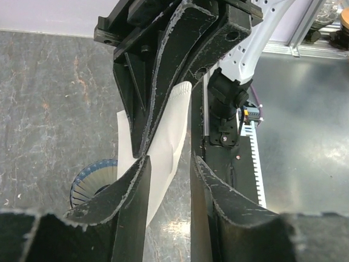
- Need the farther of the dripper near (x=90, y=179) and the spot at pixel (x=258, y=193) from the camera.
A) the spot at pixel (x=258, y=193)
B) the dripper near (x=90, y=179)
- A)
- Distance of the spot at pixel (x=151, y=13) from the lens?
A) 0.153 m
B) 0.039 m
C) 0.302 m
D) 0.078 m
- A)
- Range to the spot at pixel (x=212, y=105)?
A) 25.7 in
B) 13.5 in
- A)
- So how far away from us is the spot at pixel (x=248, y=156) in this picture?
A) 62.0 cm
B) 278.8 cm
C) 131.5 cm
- A)
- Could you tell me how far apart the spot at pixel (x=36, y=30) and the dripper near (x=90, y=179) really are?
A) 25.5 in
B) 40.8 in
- A)
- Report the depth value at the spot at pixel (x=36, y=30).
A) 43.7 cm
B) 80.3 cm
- B)
